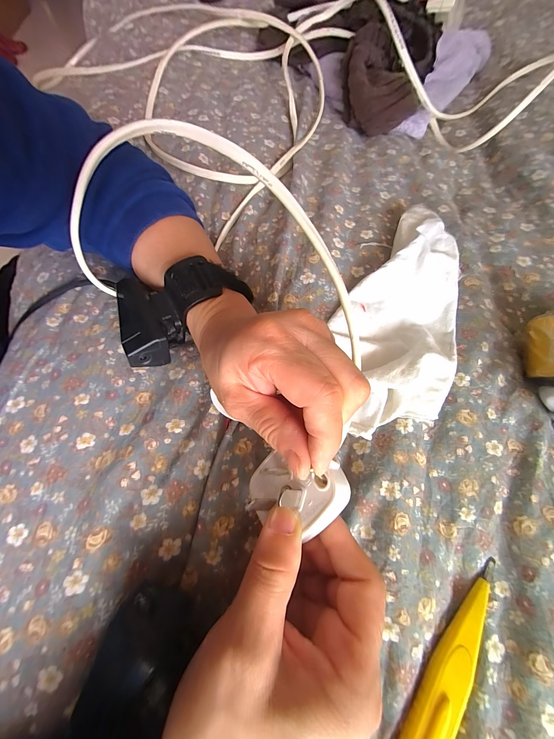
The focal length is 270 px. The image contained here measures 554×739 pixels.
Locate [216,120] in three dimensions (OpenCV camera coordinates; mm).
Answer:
(-76, -312, 345)

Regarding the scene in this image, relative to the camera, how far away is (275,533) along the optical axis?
5.32 inches

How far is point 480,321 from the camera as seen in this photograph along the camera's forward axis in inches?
9.34

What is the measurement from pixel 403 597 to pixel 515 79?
0.64 meters

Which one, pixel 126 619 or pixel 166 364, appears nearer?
pixel 126 619

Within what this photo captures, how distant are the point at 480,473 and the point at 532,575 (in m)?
0.06

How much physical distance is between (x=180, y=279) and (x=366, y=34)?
40.1cm

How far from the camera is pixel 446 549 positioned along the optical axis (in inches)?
6.91

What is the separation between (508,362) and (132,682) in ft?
1.04

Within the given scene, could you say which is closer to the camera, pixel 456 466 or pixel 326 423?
pixel 326 423

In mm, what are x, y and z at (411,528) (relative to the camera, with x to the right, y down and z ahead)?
(87, 102, 177)

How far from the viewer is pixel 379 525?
0.588 ft

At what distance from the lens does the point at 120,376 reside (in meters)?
0.21

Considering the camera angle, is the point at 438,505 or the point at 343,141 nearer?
the point at 438,505

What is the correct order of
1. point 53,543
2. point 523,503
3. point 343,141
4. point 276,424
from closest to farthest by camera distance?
point 276,424, point 53,543, point 523,503, point 343,141

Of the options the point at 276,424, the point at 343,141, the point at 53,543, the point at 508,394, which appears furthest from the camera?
the point at 343,141

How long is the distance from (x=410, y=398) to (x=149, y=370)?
0.20m

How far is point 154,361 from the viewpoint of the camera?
0.21 meters

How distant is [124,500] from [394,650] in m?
0.18

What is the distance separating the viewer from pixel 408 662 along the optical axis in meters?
0.15

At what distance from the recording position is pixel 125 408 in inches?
7.97

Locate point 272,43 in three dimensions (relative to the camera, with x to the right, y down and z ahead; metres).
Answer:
(-0.007, -0.470, 0.397)

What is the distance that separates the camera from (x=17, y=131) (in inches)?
6.81
